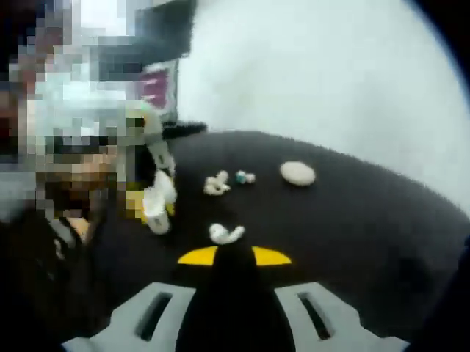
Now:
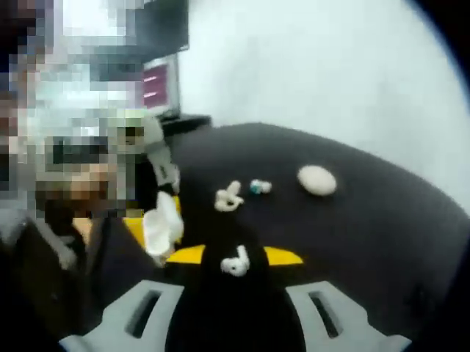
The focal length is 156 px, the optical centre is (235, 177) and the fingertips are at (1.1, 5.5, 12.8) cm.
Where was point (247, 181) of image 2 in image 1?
[233, 171]
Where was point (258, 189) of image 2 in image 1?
[243, 179]
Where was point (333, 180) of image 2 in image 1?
[312, 172]
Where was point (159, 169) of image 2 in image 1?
[158, 157]
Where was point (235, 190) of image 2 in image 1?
[222, 178]
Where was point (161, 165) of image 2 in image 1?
[160, 154]
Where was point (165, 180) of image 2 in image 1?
[163, 165]
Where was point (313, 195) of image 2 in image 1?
[293, 185]
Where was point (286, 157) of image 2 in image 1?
[271, 156]
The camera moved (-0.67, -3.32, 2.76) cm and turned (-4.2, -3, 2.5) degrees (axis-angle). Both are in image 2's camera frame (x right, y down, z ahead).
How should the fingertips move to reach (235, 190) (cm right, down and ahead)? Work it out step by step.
Same point in image 1: (222, 178)
Lens distortion: small
Without the rotation = (222, 178) rotated by (4.2, 3, -2.5) degrees = (230, 167)
Disparity in y = 167 - 190 = -23 px
Pixels from centre = 167 - 177 = -10 px
Depth = (focal length * move down - pixels from centre * move ahead) / disparity = (156 * (-3.32) - (-10) * 2.76) / (-23) = (-517.92 - (-27.6)) / (-23) = -490.32 / (-23) = 21.3 cm
Right of the camera = (x - centre x) * depth / focal length = (235 - 235) * 21.3 / 156 = 0.0 cm
Down from the camera = (y - centre y) * depth / focal length = (190 - 177) * 21.3 / 156 = 1.8 cm
Offset = (right, down, depth) - fingertips = (0.0, 1.8, 21.3) - (1.1, 5.5, 12.8) = (-1.1, -3.7, 8.5) cm
Between the fingers? no
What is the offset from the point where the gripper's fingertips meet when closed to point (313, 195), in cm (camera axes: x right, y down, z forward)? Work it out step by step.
Same point in image 1: (293, 185)
Lens distortion: too large to triangulate
Depth ~ 20.0 cm
Right of the camera ~ 11.0 cm
Down from the camera ~ 2.6 cm
Offset = (right, down, depth) - fingertips = (11.0, 2.6, 20.0) - (1.1, 5.5, 12.8) = (9.9, -2.9, 7.2) cm
Between the fingers? no
